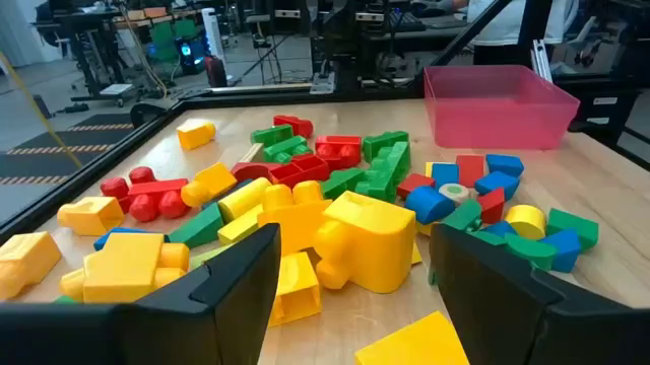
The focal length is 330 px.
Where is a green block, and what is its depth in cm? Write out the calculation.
Pixel: (195, 233)
Edge pixels: (191, 219), (207, 241)
Span in the image = √((207 − 191)² + (241 − 219)²) = 27 px
Real span ≈ 2.8 cm
Distance = focal length × real span ÷ span in the image = 330 × 2.8 ÷ 27 = 34.2 cm
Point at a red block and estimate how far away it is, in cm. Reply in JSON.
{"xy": [470, 163], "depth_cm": 39.6}
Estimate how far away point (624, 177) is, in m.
0.39
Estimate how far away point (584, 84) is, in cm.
68.1
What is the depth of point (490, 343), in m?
0.08
